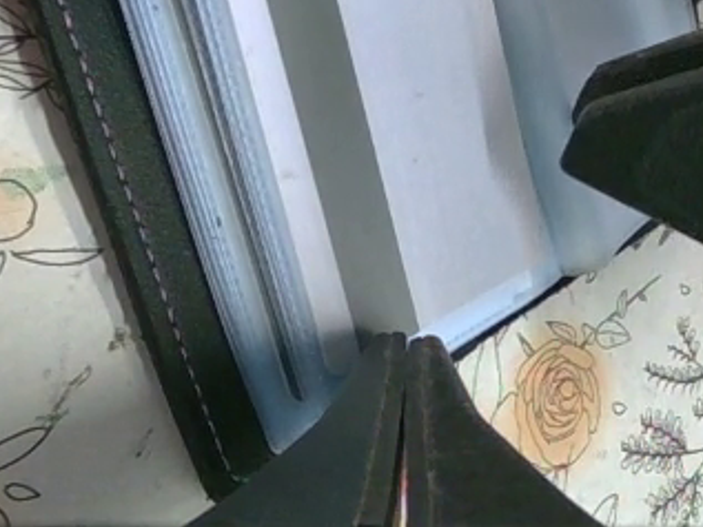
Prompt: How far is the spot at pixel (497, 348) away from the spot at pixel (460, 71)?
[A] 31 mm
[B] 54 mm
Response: B

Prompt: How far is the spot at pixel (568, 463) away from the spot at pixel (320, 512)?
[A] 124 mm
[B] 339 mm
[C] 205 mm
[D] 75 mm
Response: A

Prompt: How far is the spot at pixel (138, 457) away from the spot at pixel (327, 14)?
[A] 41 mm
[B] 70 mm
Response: B

